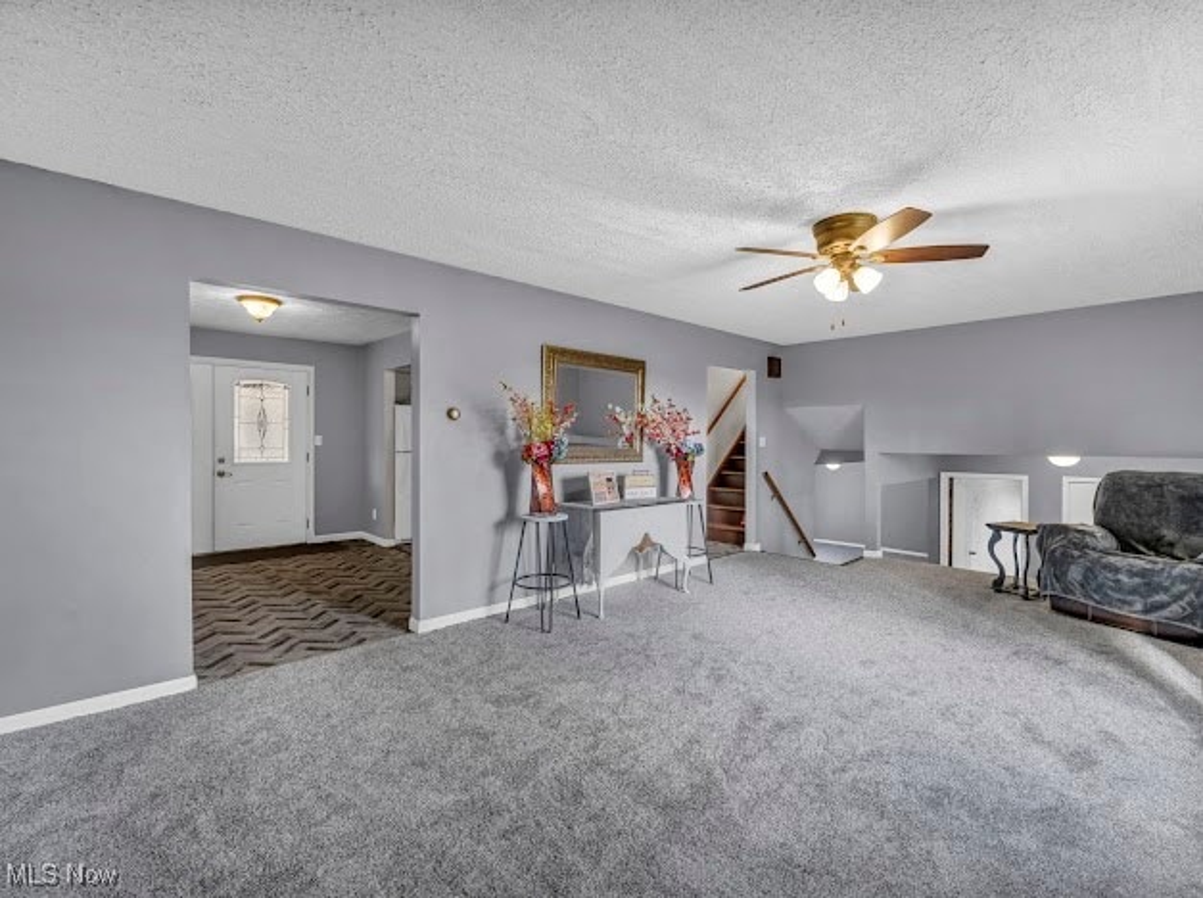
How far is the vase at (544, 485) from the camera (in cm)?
394.9
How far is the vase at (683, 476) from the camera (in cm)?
493.4
